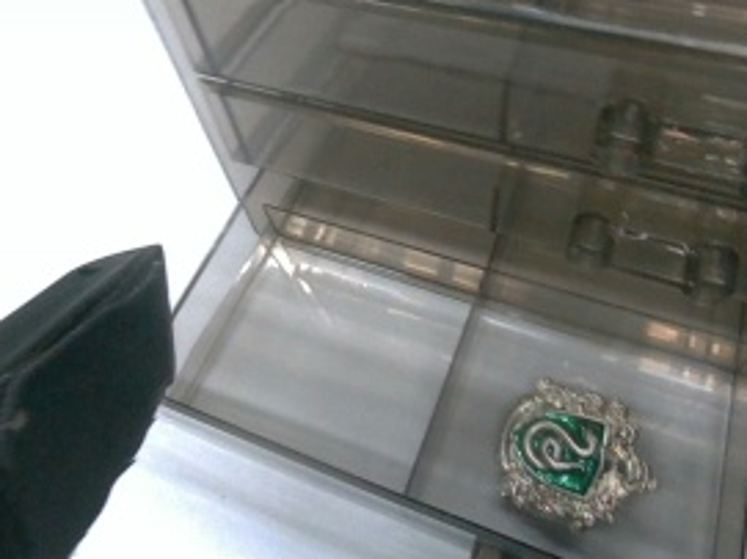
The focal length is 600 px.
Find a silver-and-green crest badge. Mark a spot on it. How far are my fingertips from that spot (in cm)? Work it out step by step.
Where the fingertips would meet: at (448, 271), depth ≈ 11.2 cm
Silver-and-green crest badge: at (574, 466), depth ≈ 15.2 cm
Forward = object depth − fingertip depth = 15.2 − 11.2 = 4.0 cm
Right of the fingertips ≈ 3.5 cm
Down from the fingertips ≈ 5.2 cm
Straight-line distance = √(forward² + right² + down²) = √(4.0² + 3.5² + 5.2²) = 7.4 cm
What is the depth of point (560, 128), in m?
0.119
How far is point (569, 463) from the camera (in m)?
0.153
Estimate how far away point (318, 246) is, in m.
0.203
